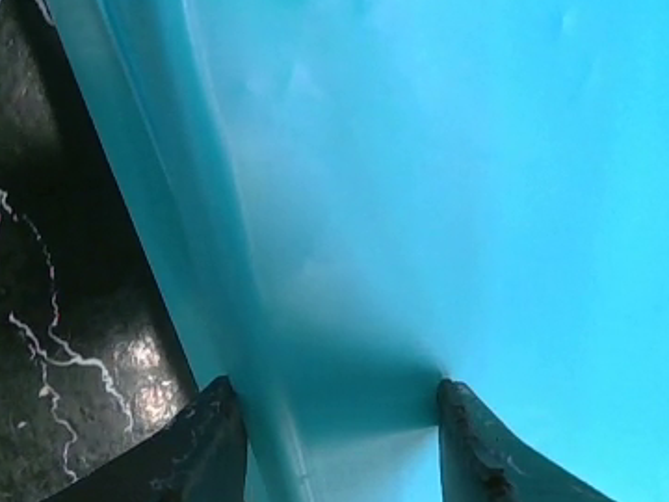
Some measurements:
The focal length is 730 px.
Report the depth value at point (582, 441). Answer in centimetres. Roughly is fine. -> 16
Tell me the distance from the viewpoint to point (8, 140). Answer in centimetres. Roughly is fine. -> 16
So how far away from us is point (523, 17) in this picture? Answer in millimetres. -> 126
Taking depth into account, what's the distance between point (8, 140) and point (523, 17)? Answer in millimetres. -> 108
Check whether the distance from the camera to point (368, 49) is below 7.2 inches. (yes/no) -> Yes
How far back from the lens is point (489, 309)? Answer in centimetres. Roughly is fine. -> 14
